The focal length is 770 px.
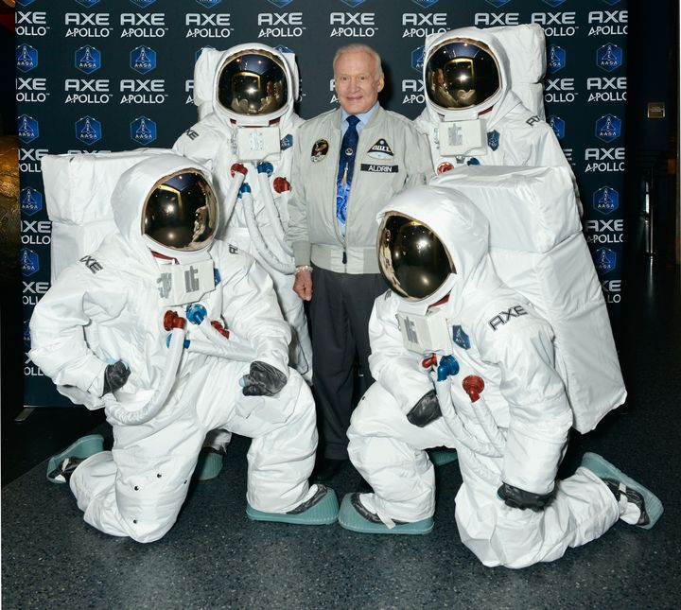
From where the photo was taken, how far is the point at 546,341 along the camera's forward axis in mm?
2127

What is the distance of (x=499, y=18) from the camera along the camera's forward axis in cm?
345

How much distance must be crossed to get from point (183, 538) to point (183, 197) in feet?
3.58

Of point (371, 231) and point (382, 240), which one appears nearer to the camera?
point (382, 240)

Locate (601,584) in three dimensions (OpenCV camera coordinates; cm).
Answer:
(74, 79, 218)

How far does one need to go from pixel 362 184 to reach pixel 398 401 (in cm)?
85

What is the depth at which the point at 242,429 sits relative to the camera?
2576 mm

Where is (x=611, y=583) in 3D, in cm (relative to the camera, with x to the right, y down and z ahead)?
(77, 79, 219)

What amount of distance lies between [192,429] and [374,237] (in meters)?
0.93

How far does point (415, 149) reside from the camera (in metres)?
2.82

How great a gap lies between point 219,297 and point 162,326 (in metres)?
0.22

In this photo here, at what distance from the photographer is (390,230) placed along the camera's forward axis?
2.20 metres

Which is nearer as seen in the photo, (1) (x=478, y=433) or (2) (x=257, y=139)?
(1) (x=478, y=433)

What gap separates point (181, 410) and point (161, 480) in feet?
0.75

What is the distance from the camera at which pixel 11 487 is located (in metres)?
2.86

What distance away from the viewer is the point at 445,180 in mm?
2398

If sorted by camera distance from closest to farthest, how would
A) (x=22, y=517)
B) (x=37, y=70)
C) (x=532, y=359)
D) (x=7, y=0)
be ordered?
(x=532, y=359) < (x=22, y=517) < (x=37, y=70) < (x=7, y=0)

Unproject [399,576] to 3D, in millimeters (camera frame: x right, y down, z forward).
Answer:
(173, 793, 2244)

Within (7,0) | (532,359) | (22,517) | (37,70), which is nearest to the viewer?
(532,359)

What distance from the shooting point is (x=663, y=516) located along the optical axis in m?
2.56

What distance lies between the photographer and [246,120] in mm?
3014

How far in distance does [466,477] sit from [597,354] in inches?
22.0

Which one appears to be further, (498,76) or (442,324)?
(498,76)
